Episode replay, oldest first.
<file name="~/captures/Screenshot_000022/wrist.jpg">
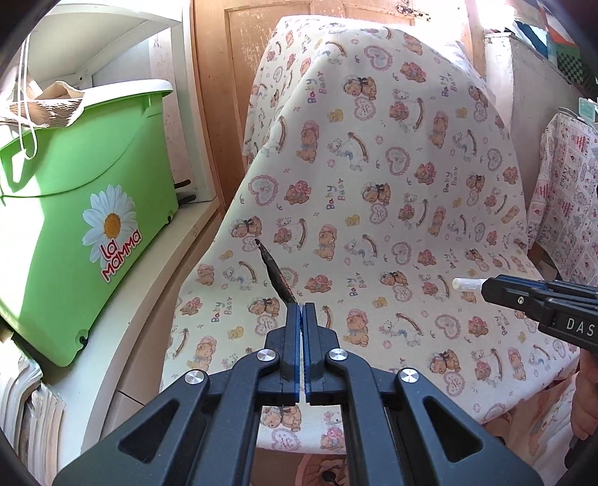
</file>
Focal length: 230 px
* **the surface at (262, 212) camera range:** 257 millimeters
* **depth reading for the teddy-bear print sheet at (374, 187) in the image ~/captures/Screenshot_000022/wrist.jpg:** 262 millimeters
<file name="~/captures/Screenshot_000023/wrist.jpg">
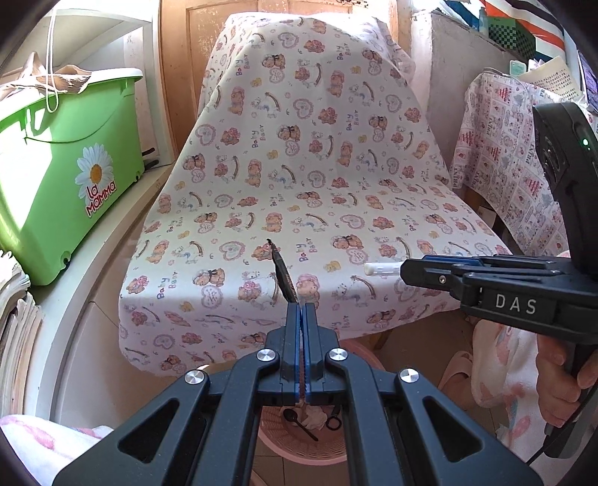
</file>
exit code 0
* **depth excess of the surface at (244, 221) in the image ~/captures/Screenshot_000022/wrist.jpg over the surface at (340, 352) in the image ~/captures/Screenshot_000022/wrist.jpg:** 175 millimeters
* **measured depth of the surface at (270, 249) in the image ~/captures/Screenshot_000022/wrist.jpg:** 299 millimeters
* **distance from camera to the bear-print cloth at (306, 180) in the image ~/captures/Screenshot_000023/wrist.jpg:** 399 millimeters
